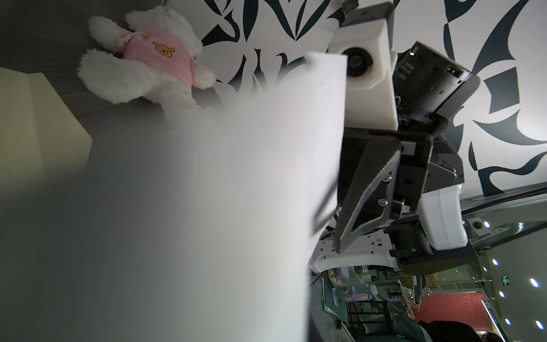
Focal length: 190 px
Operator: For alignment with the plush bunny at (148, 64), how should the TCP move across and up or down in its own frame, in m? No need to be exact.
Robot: You'd move 0.24 m left and 0.08 m up.
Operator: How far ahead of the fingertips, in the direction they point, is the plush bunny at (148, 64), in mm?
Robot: 336 mm ahead.
